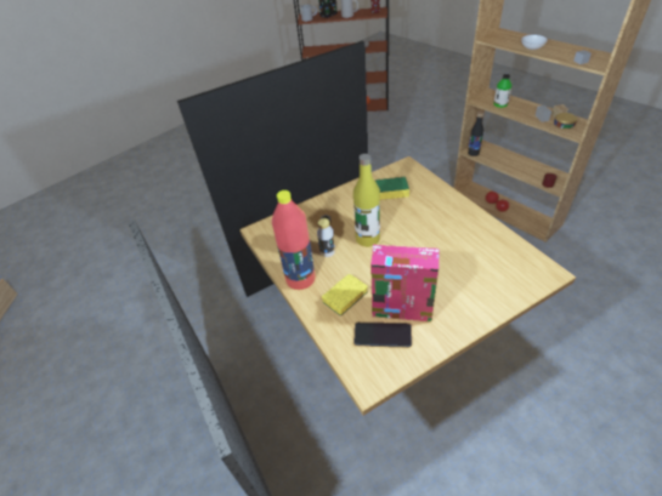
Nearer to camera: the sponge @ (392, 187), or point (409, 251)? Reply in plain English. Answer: From the camera's viewpoint, the closer of the sponge @ (392, 187) and point (409, 251) is point (409, 251).
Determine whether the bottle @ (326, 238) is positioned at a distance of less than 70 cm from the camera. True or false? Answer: False.
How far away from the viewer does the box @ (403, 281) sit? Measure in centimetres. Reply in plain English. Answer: The z-distance from the camera to the box @ (403, 281) is 105 cm.
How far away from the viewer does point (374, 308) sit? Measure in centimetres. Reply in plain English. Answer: Looking through the camera, point (374, 308) is about 115 cm away.
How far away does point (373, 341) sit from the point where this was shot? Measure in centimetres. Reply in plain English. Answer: The range from the camera to point (373, 341) is 111 cm.
